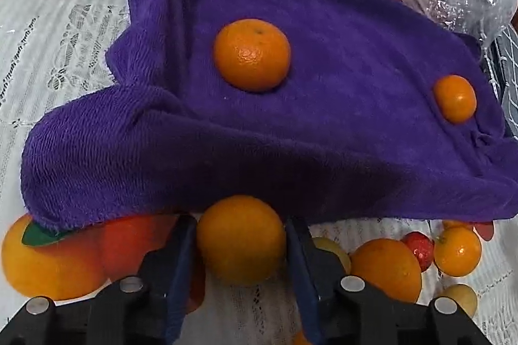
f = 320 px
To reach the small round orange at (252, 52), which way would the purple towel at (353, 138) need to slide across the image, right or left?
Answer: left
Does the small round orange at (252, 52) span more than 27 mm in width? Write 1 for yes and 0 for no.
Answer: 1
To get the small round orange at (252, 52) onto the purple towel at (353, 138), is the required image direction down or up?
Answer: down
